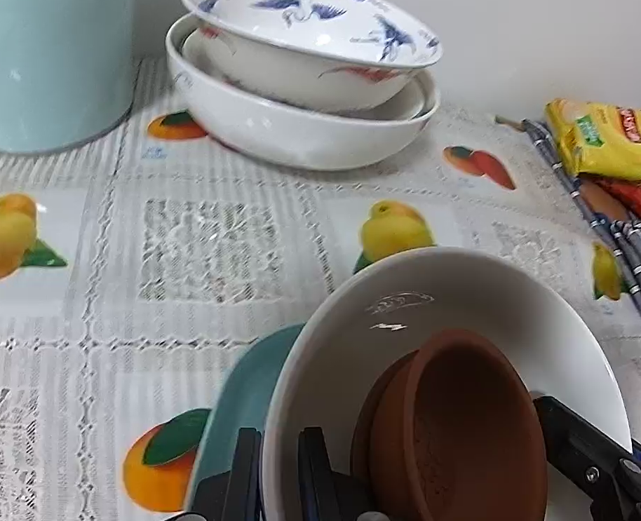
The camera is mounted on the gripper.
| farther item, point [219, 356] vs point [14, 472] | point [219, 356] |
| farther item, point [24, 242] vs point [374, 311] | point [24, 242] |
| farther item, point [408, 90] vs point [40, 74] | point [408, 90] |
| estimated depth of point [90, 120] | 25.8 centimetres |
